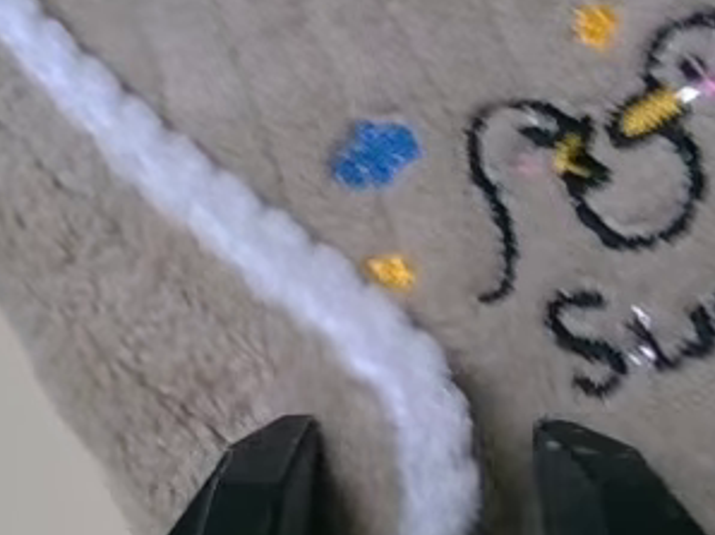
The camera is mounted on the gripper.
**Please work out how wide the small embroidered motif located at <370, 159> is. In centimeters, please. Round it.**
Approximately 1 cm.

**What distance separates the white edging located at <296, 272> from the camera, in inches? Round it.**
Approximately 5 in.

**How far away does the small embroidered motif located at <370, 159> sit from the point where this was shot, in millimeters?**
125 mm or so.

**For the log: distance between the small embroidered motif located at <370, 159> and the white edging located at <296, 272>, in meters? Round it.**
Around 0.02 m, point to point.

